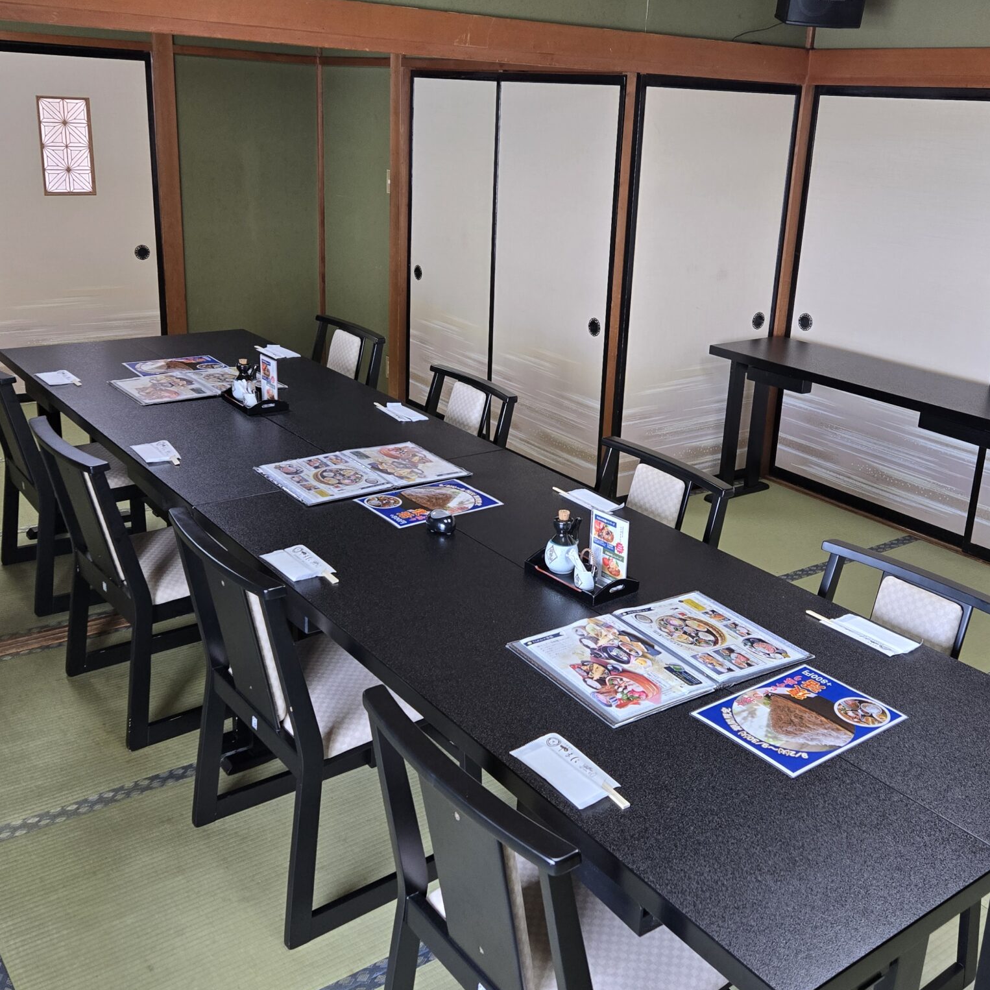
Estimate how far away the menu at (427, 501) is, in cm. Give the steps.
Endpoints: (358, 498), (499, 505)
Physical span ≈ 34.8 cm
Span in the image = √((499 - 358)² + (505 - 498)²) = 141 px
Focal length ≈ 1100 px
Depth = focal length × physical span / span in the image = 1100 × 34.8 / 141 = 271.5 cm
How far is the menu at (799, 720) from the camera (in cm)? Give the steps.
Endpoints: (693, 712), (905, 719)
Physical span ≈ 35.0 cm
Span in the image = √((905 - 693)² + (719 - 712)²) = 212 px
Depth = focal length × physical span / span in the image = 1100 × 35.0 / 212 = 181.6 cm
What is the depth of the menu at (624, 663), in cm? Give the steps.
Endpoints: (508, 645), (715, 686)
Physical span ≈ 36.7 cm
Span in the image = √((715 - 508)² + (686 - 645)²) = 211 px
Depth = focal length × physical span / span in the image = 1100 × 36.7 / 211 = 191.3 cm
